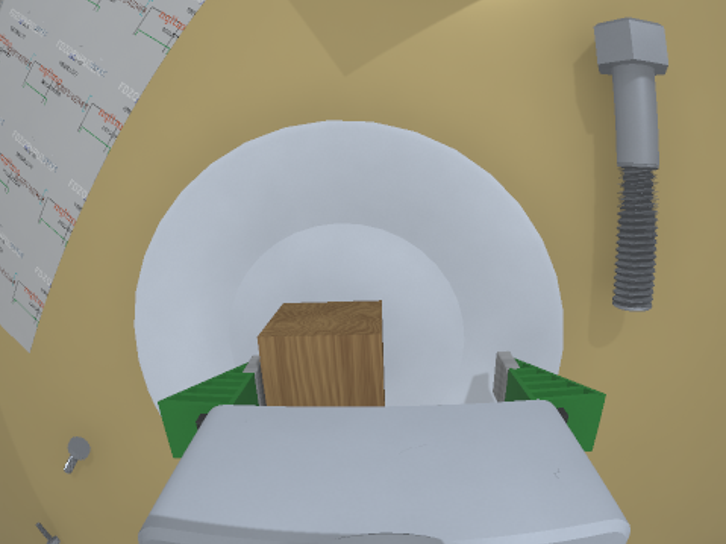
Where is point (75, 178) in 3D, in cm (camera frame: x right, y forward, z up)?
(-14.5, 18.9, 4.9)

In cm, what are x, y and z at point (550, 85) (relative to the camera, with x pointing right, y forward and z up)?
(8.2, 17.2, 8.3)

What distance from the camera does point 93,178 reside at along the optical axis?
18.8cm

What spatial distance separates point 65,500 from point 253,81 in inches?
11.69

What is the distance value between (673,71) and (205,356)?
0.873ft

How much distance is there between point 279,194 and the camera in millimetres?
176

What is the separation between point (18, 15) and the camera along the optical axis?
0.558 feet

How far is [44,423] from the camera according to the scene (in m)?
0.22

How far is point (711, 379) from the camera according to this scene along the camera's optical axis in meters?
0.20

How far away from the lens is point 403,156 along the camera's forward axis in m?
0.17

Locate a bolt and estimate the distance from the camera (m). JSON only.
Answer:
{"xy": [635, 147], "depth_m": 0.153}

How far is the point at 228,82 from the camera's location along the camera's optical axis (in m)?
0.18

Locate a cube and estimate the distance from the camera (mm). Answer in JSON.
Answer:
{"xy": [323, 355], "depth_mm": 151}

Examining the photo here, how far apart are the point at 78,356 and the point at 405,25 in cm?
23.6

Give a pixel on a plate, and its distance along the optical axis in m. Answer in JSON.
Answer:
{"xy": [349, 247], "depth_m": 0.187}

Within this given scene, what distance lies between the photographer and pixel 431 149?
16.1 centimetres

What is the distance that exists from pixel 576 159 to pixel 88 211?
23.3cm
